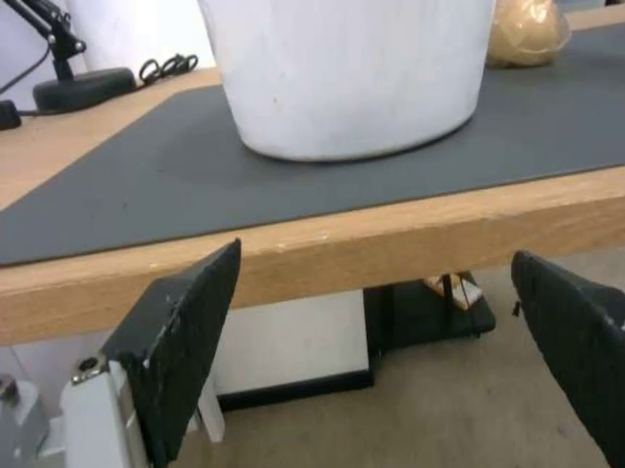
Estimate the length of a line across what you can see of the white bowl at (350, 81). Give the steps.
True size ≈ 18.2 cm
Edges: (222, 81), (481, 81)
Apparent size = 481 - 222 = 259 px
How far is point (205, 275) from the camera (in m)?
0.105
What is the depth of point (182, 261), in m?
0.169
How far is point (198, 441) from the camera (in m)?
1.059
